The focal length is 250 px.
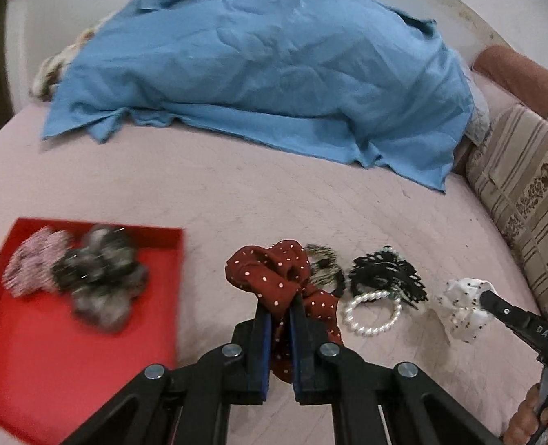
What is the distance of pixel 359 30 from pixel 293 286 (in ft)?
1.663

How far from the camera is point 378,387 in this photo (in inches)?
2.40

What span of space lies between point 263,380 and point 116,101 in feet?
1.749

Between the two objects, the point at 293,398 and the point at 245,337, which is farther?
the point at 293,398

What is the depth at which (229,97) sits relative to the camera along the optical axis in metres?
0.430

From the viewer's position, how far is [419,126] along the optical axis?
0.493 m

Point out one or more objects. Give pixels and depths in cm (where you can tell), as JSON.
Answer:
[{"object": "pearl bracelet", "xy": [373, 315]}, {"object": "grey fuzzy scrunchie", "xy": [99, 278], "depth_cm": 17.2}, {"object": "pink quilted bed", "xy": [242, 191], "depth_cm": 34.5}, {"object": "leopard-print scrunchie", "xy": [324, 268], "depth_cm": 27.3}, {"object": "blue cloth", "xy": [267, 68], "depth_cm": 39.7}, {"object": "red polka-dot scrunchie", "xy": [273, 274], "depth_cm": 11.1}]

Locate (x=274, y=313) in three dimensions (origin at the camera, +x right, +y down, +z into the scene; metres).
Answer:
(0.000, 0.039, 0.103)

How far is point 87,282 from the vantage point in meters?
0.164

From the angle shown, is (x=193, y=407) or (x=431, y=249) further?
(x=431, y=249)

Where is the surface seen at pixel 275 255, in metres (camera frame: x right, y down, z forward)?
(0.001, 0.016, 0.125)

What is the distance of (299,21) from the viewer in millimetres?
373

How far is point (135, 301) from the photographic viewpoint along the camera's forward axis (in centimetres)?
20.3

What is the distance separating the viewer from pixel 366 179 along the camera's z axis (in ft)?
1.446

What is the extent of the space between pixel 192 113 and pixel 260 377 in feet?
1.577

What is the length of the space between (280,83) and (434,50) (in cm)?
40.5

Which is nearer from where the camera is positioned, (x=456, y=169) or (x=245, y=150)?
(x=245, y=150)

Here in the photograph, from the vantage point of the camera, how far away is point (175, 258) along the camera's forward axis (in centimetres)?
24.8
